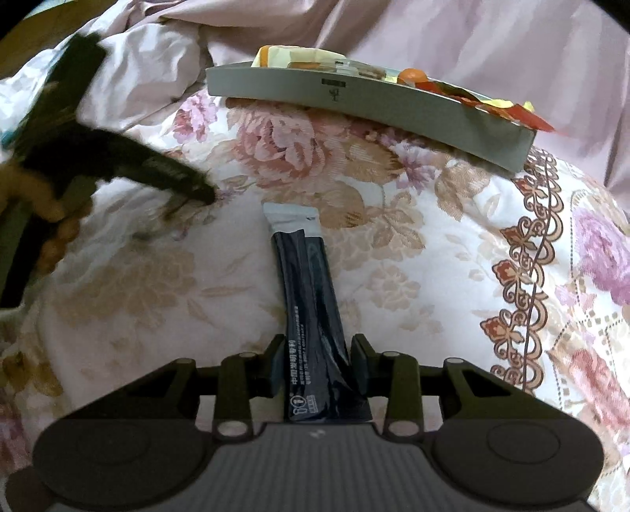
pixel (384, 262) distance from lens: 0.200 m
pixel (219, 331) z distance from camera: 0.160 m
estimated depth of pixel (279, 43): 0.397 m
